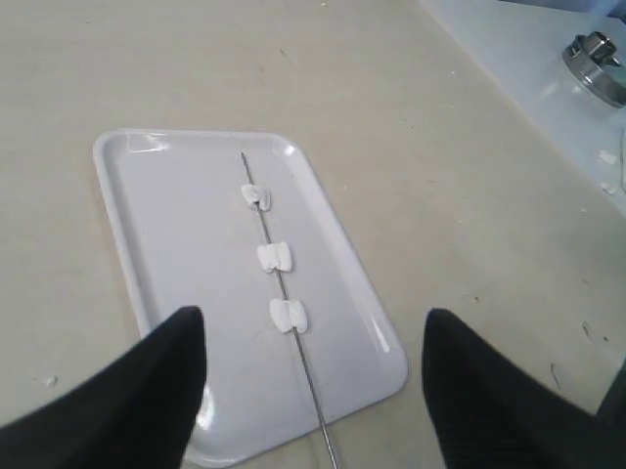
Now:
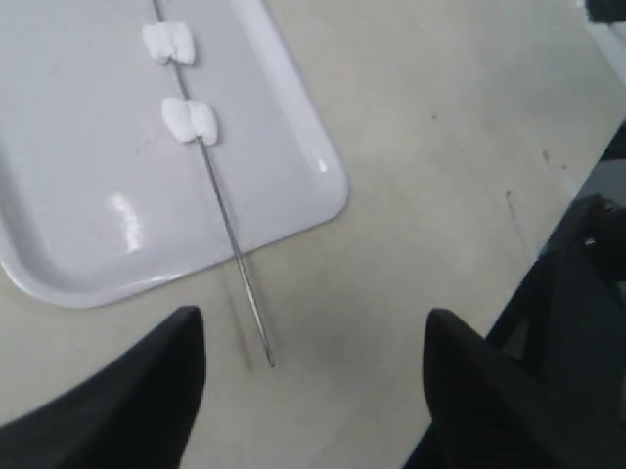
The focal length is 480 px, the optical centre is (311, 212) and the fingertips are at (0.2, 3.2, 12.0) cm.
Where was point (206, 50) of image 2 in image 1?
[298, 258]
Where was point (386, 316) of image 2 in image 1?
out of view
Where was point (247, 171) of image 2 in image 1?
[329, 353]
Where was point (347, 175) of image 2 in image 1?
[406, 354]
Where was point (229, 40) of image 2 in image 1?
[314, 250]
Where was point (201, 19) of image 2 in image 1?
[296, 236]
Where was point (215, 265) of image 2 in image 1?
[306, 434]
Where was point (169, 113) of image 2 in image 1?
[274, 311]
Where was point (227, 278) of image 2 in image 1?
[315, 445]
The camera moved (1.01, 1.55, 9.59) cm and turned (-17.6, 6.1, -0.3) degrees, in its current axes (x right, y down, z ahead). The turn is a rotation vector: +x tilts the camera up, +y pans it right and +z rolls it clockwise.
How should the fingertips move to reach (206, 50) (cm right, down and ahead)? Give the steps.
In image 1: (298, 258)
Lens distortion: small
Corrected for the turn = (298, 258) rotated by (17.6, -6.1, 0.3) degrees = (246, 108)
Parallax in y = 108 - 50 = 58 px
Pixels from centre = 108 - 212 = -104 px
Depth = (focal length * move down - pixels from centre * move ahead) / parallax = (480 * 1.55 - (-104) * 9.59) / 58 = (744 - (-997.36)) / 58 = 1741.36 / 58 = 30.0 cm
Right of the camera = (x - centre x) * depth / focal length = (206 - 311) * 30.0 / 480 = -6.6 cm
Down from the camera = (y - centre y) * depth / focal length = (50 - 212) * 30.0 / 480 = -10.1 cm
From the fingertips = (right, down, depth) - fingertips = (-6.6, -10.1, 30.0) - (0.2, 3.2, 12.0) = (-6.8, -13.3, 18.0) cm
Would the fingertips close on that exact spot? no
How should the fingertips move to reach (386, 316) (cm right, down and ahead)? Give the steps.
In image 1: out of view, so can't triangulate
Depth by eye ≈ 30.1 cm
Right of the camera = (x - centre x) * depth / focal length = (386 - 311) * 30.1 / 480 = 4.7 cm
Down from the camera = (y - centre y) * depth / focal length = (316 - 212) * 30.1 / 480 = 6.5 cm
From the fingertips = (right, down, depth) - fingertips = (4.7, 6.5, 30.1) - (0.2, 3.2, 12.0) = (4.5, 3.3, 18.1) cm
Would the fingertips close on that exact spot? no
